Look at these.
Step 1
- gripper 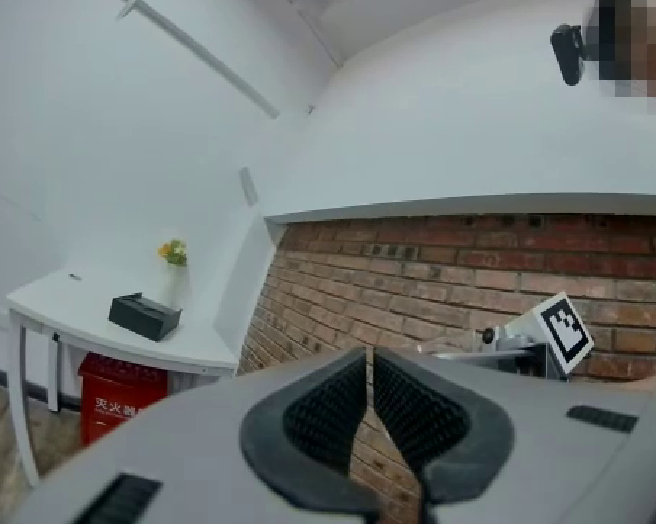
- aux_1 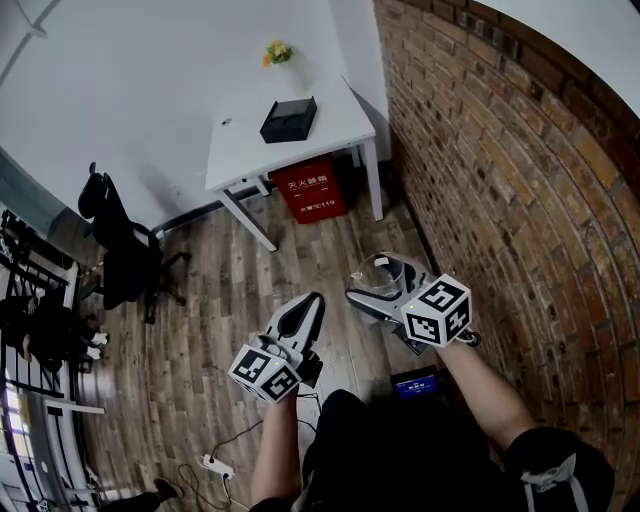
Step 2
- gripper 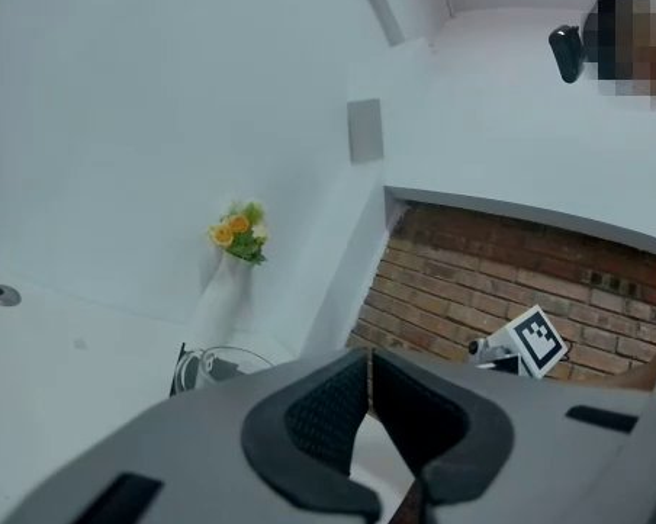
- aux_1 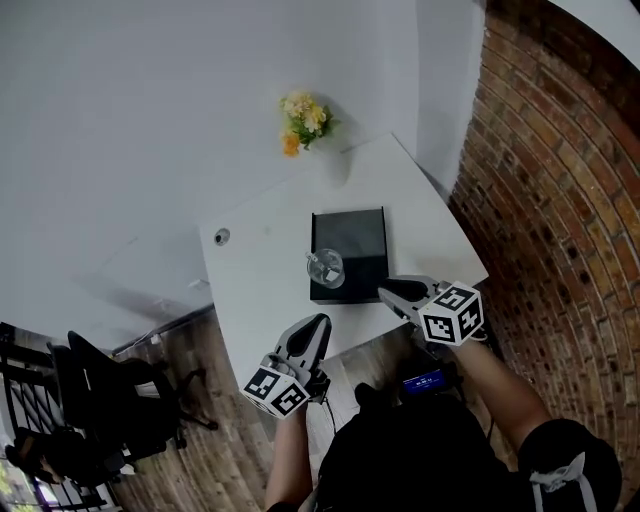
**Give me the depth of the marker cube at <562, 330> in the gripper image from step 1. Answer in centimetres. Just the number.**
12.2

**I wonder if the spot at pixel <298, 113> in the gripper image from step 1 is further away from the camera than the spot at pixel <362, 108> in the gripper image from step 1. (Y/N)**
Y

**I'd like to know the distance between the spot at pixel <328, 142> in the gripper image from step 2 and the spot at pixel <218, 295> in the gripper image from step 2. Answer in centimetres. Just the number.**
57.4

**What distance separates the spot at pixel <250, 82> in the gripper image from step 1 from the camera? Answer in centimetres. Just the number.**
114.8

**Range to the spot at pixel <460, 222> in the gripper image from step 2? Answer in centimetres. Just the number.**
66.9

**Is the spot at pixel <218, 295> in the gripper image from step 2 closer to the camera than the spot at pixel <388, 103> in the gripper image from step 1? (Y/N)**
Y

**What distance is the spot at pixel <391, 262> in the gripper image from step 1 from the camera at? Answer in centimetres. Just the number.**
71.9

